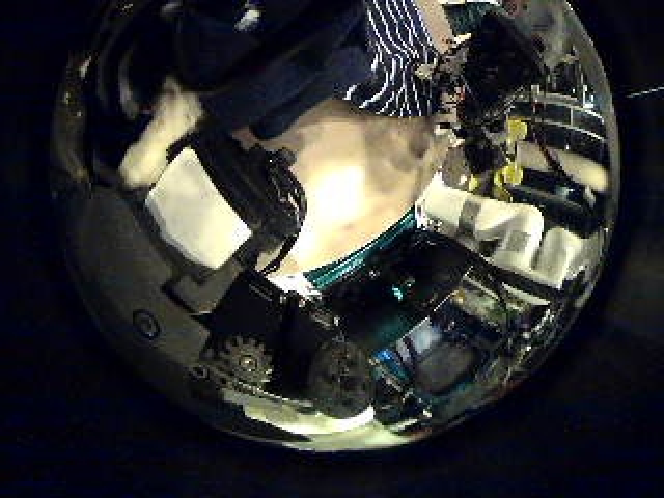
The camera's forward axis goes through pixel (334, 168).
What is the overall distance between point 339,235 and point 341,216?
0.108 feet

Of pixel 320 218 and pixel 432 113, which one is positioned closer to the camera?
pixel 320 218

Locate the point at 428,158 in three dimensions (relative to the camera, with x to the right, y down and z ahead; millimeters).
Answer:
(191, -19, 289)

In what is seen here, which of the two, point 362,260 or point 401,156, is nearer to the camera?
point 401,156

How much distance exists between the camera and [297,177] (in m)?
0.192

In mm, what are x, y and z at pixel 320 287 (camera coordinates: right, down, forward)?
(-33, 284, 316)

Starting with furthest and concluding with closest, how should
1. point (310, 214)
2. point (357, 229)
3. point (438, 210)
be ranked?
point (438, 210)
point (357, 229)
point (310, 214)

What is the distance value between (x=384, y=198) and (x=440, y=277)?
0.872ft

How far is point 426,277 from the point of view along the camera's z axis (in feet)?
0.985

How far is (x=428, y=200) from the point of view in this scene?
0.374 m

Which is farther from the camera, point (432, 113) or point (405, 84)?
point (432, 113)

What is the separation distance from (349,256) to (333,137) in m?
0.280

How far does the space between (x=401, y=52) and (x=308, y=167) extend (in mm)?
246

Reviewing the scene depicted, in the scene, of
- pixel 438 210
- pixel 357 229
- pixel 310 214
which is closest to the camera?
pixel 310 214

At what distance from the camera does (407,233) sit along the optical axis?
1.329ft

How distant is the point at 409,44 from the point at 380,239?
1.413 feet

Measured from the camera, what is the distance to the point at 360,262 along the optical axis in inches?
13.81

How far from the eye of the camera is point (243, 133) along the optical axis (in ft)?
0.514

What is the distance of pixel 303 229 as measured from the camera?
0.678ft

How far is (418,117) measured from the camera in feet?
0.850

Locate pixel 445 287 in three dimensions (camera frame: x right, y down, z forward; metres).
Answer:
(0.242, 0.261, 0.239)

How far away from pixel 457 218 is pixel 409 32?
40.7 centimetres

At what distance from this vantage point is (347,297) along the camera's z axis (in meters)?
0.353
